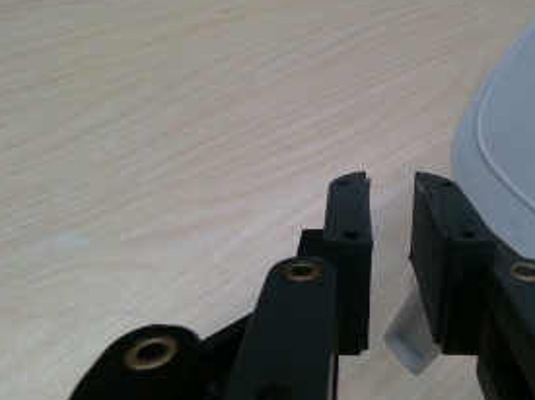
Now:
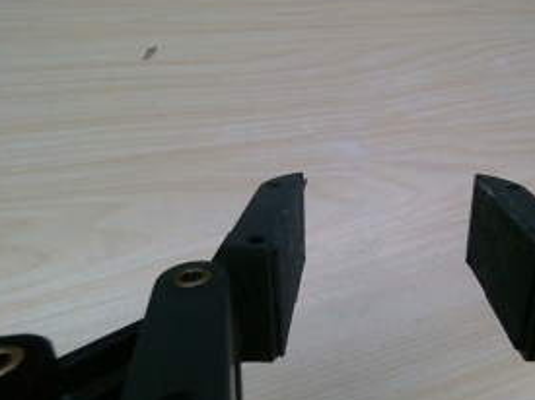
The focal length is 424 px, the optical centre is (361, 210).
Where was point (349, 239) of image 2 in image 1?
[68, 362]
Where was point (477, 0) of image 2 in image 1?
[235, 3]
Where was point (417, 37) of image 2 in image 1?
[160, 69]
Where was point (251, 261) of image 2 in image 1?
on the gripper
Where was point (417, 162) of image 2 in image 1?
[157, 231]
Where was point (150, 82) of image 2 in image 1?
out of view
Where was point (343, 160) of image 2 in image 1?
[62, 258]
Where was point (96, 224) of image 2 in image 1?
out of view
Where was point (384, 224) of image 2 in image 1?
[114, 326]
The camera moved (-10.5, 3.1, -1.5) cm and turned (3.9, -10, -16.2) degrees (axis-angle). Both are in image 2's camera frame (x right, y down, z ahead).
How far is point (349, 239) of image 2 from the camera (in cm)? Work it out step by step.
Match in image 1: (68, 362)
Lens distortion: small
With the camera's turn undone = (68, 362) rotated by (-3.9, 10, 16.2) degrees = (131, 306)
Shift in x = 131 - 349 = -218 px
Pixels from centre = 131 - 361 = -230 px
Depth = (focal length * move right - pixels from centre * move ahead) / shift = (424 * (-10.5) - (-230) * (-1.5)) / (-218) = (-4452 - 345) / (-218) = -4797 / (-218) = 22.0 cm
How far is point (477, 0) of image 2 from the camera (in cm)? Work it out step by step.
Match in image 1: (235, 3)
Lens distortion: small
With the camera's turn undone = (235, 3) rotated by (-3.9, 10, 16.2) degrees = (369, 27)
Shift in x = 369 - 477 = -108 px
Pixels from centre = 369 - 361 = 8 px
Depth = (focal length * move right - pixels from centre * move ahead) / shift = (424 * (-10.5) - 8 * (-1.5)) / (-108) = (-4452 - (-12)) / (-108) = -4440 / (-108) = 41.1 cm
